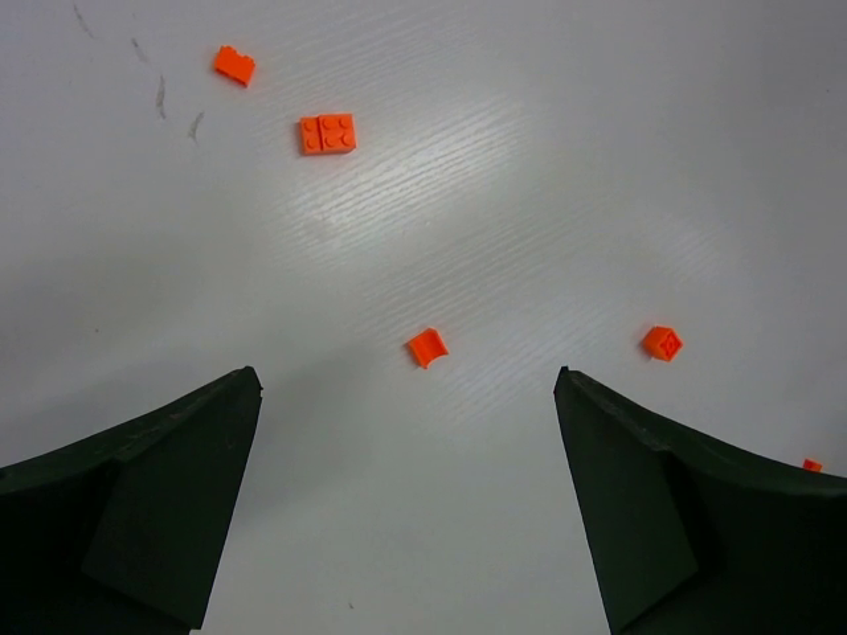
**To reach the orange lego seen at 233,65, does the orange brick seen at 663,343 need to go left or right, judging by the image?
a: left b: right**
a

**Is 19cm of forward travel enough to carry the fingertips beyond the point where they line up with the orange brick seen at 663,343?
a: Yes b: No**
a

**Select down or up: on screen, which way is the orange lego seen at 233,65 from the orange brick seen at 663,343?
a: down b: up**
b

